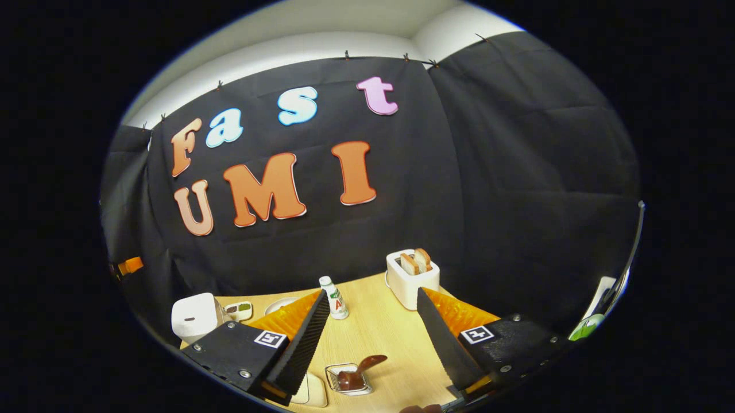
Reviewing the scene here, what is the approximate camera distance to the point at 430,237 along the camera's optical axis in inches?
36.25

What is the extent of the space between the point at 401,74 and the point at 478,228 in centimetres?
103.0

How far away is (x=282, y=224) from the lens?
0.739m

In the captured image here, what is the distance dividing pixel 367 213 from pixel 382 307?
0.459 metres

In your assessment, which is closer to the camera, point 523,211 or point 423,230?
point 523,211

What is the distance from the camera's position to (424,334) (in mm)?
375

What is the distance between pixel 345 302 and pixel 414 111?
104.5cm

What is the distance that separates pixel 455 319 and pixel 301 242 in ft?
2.554

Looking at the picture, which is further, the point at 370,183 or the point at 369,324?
the point at 370,183

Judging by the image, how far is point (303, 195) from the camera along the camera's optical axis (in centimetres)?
74.5

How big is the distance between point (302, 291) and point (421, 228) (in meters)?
0.678

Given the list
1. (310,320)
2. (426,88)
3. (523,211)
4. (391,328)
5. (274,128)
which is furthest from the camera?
(426,88)

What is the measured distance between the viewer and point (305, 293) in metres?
0.699

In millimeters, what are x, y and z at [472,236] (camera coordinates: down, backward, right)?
(152, -835, 537)

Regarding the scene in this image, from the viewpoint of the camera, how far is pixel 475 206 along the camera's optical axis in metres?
0.797

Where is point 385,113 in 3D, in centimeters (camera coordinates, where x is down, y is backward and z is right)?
(-52.5, -76.6, 7.8)

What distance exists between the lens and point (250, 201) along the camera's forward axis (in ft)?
2.242

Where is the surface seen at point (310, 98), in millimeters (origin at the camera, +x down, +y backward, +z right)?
(-591, -671, -271)

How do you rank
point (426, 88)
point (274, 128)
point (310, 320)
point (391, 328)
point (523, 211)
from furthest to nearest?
point (426, 88) > point (274, 128) > point (523, 211) > point (391, 328) > point (310, 320)

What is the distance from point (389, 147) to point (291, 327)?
84.3 cm

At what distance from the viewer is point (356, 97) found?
722 millimetres

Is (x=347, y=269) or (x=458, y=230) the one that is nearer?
(x=347, y=269)

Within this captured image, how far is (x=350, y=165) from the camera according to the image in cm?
77.3
